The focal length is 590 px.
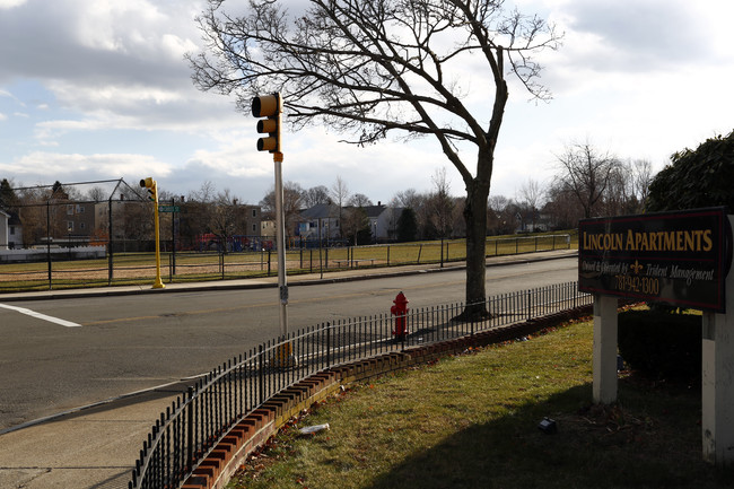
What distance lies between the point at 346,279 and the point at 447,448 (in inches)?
866

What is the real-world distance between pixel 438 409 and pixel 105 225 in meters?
55.5

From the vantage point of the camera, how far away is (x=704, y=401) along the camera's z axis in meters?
5.46

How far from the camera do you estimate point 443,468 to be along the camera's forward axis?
17.7 ft

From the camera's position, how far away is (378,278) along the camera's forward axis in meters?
29.2

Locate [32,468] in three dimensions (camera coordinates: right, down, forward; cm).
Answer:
(-311, 208, 546)

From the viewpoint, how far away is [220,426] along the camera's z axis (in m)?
5.91

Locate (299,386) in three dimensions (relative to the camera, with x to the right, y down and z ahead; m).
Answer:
(-0.85, 1.79, 7.40)

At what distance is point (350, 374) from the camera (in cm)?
845

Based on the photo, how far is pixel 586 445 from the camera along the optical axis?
233 inches

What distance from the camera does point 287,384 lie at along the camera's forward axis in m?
7.61

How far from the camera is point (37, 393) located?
8.28 m

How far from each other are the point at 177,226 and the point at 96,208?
30921 mm

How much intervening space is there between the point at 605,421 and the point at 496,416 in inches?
46.0

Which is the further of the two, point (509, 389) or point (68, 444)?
point (509, 389)

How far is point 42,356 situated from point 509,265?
28145 millimetres

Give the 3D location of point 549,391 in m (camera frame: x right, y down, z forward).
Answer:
(2.37, 1.91, 7.63)

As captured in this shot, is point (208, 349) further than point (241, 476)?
Yes

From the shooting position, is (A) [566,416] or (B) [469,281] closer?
(A) [566,416]

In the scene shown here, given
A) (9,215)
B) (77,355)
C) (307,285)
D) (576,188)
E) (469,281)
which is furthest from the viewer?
(9,215)

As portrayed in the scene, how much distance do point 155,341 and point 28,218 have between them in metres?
41.5

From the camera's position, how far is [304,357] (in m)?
9.92

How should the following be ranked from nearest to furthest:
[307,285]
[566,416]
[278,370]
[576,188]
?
[566,416] → [278,370] → [307,285] → [576,188]
